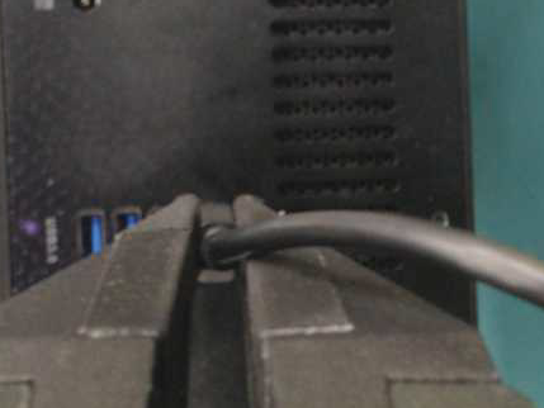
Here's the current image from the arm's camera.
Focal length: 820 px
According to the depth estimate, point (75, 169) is 19.2 cm from the camera.
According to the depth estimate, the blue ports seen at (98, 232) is 19.4 cm from the camera.
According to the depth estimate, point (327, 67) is 20.2 cm from the camera.
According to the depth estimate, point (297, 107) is 20.1 cm from the camera.
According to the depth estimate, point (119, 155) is 19.4 cm from the camera.
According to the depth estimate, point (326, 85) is 20.3 cm from the camera.
